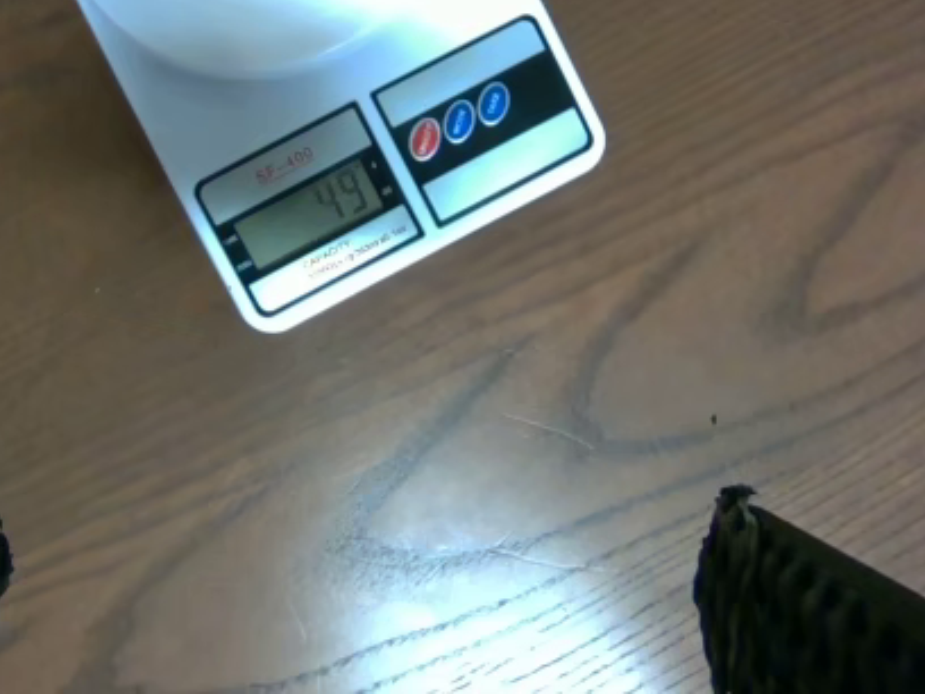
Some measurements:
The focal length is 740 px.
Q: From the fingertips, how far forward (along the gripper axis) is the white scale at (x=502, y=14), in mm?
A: 217 millimeters
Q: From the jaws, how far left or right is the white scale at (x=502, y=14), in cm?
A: right: 5.2 centimeters
